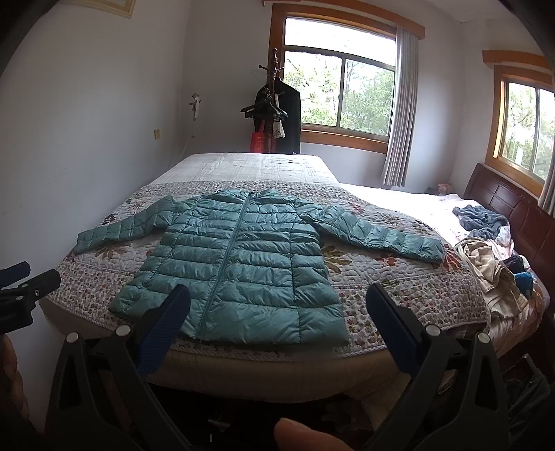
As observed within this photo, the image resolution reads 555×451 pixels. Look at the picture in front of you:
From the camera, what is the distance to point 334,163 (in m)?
2.317

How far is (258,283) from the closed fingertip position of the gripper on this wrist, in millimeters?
285

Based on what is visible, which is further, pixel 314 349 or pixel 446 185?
pixel 446 185

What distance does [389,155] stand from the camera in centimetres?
212.4

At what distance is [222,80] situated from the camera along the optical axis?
5.905 feet

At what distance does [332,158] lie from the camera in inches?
90.02

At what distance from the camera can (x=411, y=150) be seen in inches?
85.09

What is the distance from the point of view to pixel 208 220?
23.75 inches

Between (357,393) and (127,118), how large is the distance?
6.352 feet

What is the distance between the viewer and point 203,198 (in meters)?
0.719

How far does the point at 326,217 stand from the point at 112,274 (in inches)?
24.18

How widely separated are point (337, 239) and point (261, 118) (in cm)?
173.6

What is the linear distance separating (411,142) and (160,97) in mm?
2738

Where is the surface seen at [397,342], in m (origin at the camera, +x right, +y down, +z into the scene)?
(0.059, 0.057, 0.082)

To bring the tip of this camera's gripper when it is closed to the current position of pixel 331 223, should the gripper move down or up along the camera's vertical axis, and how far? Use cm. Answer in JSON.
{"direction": "up", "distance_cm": 4.9}

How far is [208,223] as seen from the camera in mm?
589

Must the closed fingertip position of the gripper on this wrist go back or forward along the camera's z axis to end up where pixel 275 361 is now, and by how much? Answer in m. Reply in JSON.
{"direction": "forward", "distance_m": 0.164}

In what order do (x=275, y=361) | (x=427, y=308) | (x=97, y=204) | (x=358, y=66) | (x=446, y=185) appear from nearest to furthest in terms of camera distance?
(x=275, y=361)
(x=427, y=308)
(x=97, y=204)
(x=358, y=66)
(x=446, y=185)

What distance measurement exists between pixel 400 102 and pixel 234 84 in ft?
5.988

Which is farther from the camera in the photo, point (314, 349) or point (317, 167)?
point (317, 167)

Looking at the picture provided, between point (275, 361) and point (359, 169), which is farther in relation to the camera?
point (359, 169)

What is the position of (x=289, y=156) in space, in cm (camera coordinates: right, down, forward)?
(7.6, -50.0, 145.1)

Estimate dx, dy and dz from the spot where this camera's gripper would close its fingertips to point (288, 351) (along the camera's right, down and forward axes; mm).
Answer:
(15, 163, 173)

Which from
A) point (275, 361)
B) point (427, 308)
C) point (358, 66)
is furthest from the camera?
point (358, 66)

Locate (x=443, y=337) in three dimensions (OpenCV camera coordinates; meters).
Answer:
(0.073, 0.049, 0.063)

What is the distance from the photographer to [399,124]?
1.909m

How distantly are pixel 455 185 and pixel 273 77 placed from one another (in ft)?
8.995
